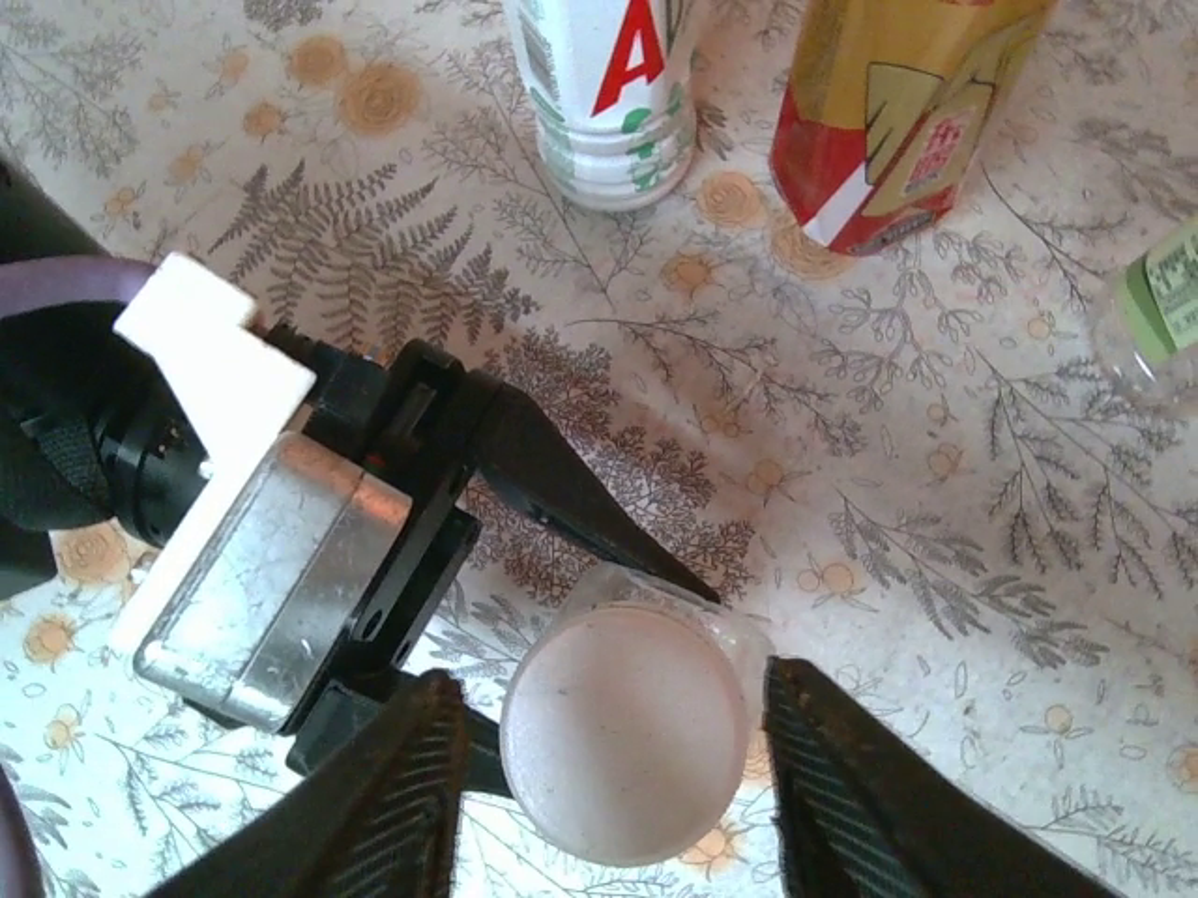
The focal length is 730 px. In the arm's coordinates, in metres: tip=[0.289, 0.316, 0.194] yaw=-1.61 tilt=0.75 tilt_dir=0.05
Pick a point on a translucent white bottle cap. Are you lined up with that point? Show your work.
Translucent white bottle cap: at (626, 719)
Where the gripper would land if lowered vertically: (626, 693)
Gap right in the image ~ 0.000 m
Gap up in the image ~ -0.004 m
Image right, in the arm's axes = (cos(yaw), sin(yaw)) = (cos(-1.61), sin(-1.61)) = (-0.039, -0.999)
Image up, in the arm's axes = (-sin(yaw), cos(yaw)) = (0.999, -0.039)
Move = gap right * image right + gap up * image up = 0.000 * (-0.039, -0.999) + (-0.004) * (0.999, -0.039) = (-0.004, 0.000) m
Goal = tip + move = (0.289, 0.316) + (-0.004, 0.000) = (0.285, 0.316) m
Distance to move = sqrt((-0.004)**2 + 0.000**2) = 0.004 m
Lined up (within 0.02 m)? 0.004 < 0.02, so yes
